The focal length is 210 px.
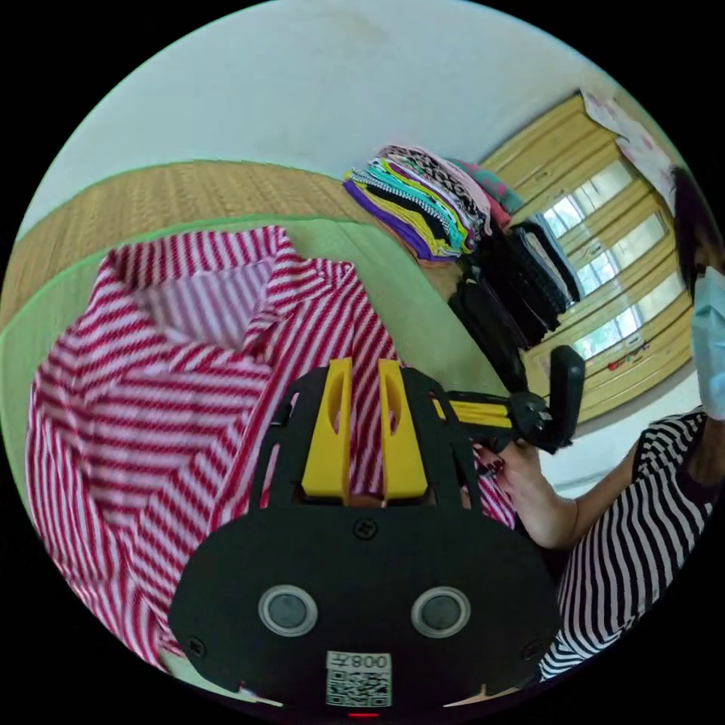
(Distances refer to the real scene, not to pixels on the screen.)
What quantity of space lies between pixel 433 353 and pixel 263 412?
0.976ft

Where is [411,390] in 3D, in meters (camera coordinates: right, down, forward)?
(0.021, 0.010, 0.099)

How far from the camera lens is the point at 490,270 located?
0.746 meters

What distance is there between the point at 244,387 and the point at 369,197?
1.984ft

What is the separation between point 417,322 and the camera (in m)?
0.385

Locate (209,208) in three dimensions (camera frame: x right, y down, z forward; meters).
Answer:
(-0.242, -0.245, 0.211)

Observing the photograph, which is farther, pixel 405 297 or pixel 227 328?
pixel 405 297

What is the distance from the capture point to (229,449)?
0.140 meters

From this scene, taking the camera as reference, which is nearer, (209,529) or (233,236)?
(209,529)

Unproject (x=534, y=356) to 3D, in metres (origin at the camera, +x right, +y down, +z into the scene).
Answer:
(1.132, -0.090, 1.170)

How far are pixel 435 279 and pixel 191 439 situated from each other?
633 mm

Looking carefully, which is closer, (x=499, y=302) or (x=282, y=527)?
(x=282, y=527)

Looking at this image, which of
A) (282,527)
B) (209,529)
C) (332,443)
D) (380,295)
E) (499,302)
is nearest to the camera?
(282,527)

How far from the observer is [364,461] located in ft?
0.661

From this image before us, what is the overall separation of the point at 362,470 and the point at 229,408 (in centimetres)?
13.6

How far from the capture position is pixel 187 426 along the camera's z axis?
0.127m

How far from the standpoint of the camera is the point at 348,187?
1.600ft

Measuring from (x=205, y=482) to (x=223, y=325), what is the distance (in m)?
0.142

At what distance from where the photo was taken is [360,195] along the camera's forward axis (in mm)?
485

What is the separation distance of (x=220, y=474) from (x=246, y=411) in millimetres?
56

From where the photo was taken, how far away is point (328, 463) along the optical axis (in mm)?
69

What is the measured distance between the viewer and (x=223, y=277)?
0.193 metres

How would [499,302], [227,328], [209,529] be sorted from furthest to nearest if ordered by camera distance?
[499,302], [227,328], [209,529]
